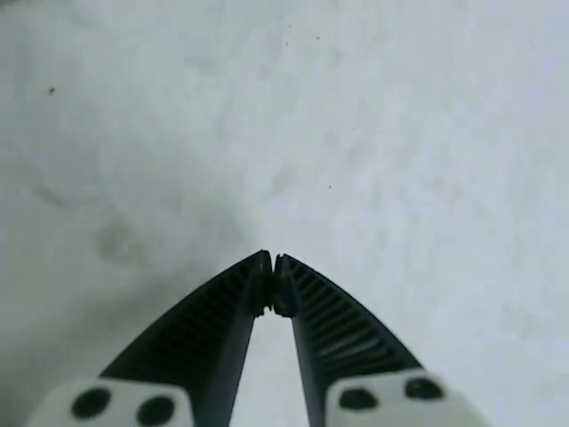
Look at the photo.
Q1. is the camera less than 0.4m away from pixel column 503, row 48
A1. Yes.

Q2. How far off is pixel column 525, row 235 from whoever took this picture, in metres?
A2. 0.201m.

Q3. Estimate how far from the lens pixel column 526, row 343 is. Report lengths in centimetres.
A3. 19.6cm.

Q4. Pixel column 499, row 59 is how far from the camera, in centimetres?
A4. 20.4cm.

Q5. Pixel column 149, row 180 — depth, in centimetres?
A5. 13.7cm.

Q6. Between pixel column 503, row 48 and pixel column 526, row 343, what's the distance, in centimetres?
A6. 14.8cm.

